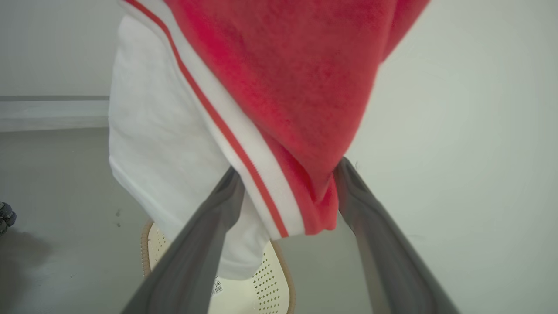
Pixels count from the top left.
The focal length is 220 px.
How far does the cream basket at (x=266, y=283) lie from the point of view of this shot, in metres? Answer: 0.504 m
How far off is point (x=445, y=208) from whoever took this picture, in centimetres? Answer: 57.1 cm
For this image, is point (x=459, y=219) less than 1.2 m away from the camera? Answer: yes
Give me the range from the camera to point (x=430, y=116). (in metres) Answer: 0.582 m
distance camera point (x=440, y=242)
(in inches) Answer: 23.0 in
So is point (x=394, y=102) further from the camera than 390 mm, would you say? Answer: yes
